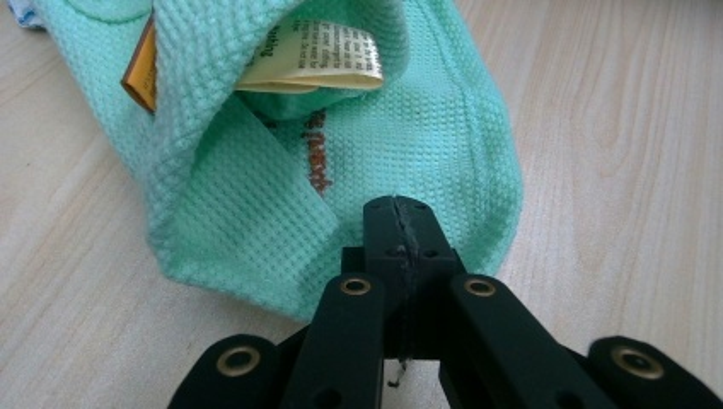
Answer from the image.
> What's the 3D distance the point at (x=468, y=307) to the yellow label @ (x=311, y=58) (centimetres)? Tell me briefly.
My estimate is 5 cm.
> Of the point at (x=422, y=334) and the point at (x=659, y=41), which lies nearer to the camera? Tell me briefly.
Pretty sure it's the point at (x=422, y=334).
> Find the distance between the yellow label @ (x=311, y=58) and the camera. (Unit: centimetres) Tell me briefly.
Roughly 7 cm from the viewpoint.
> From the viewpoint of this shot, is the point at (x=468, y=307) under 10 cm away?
Yes.
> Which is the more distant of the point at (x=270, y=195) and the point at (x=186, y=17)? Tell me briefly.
The more distant is the point at (x=270, y=195).
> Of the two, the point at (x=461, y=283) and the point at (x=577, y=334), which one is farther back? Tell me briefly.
The point at (x=577, y=334) is the more distant one.
